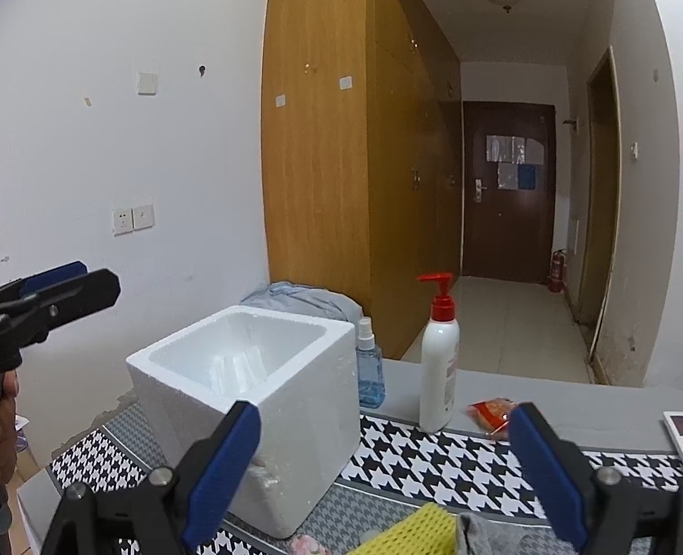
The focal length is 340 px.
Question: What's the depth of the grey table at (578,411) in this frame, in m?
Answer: It's about 0.368 m away.

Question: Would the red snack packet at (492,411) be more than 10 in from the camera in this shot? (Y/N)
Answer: Y

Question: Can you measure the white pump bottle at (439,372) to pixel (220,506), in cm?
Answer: The distance is about 32.9 cm.

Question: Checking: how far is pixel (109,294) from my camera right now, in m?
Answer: Pixel (109,294) sits about 0.137 m away.

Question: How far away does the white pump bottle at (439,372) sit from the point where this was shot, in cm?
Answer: Looks like 36.4 cm.

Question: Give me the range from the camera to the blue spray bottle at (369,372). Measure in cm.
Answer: The camera is 44.4 cm from the blue spray bottle at (369,372).

